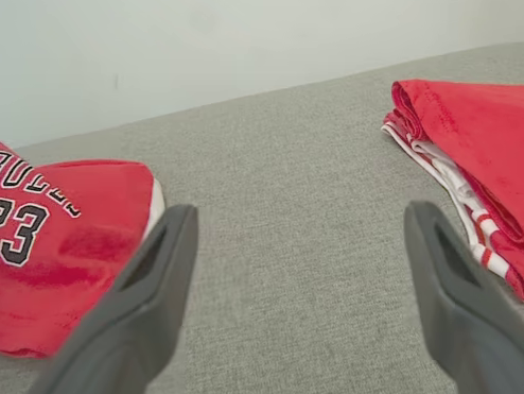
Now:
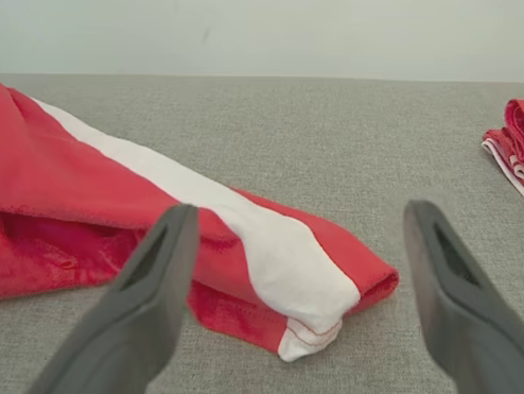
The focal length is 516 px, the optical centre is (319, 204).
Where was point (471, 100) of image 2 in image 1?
[374, 87]
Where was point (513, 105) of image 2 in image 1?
[397, 87]
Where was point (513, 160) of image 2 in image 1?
[409, 138]
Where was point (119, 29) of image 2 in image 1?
[31, 98]
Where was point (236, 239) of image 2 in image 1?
hidden
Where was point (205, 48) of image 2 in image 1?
[120, 96]
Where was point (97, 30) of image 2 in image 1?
[9, 105]
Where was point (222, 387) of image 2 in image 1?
out of view
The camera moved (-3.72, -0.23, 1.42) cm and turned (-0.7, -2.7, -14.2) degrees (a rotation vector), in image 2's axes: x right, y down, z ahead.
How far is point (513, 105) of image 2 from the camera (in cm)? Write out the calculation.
Same point in image 1: (397, 87)
Lens distortion: small
Corrected for the turn = (397, 87) rotated by (0.7, 2.7, 14.2) degrees = (450, 105)
Shift in x = 450 - 513 = -63 px
Pixels from centre = 450 - 319 = 131 px
Depth = (focal length × move right - pixels from centre × move ahead) / shift = (516 × (-3.72) - 131 × 1.42) / (-63) = (-1919.52 - 186.02) / (-63) = -2105.54 / (-63) = 33.4 cm
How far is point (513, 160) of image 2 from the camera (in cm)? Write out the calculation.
Same point in image 1: (409, 138)
Lens distortion: small
Corrected for the turn = (409, 138) rotated by (0.7, 2.7, 14.2) degrees = (449, 158)
Shift in x = 449 - 513 = -64 px
Pixels from centre = 449 - 319 = 130 px
Depth = (focal length × move right - pixels from centre × move ahead) / shift = (516 × (-3.72) - 130 × 1.42) / (-64) = (-1919.52 - 184.6) / (-64) = -2104.12 / (-64) = 32.9 cm
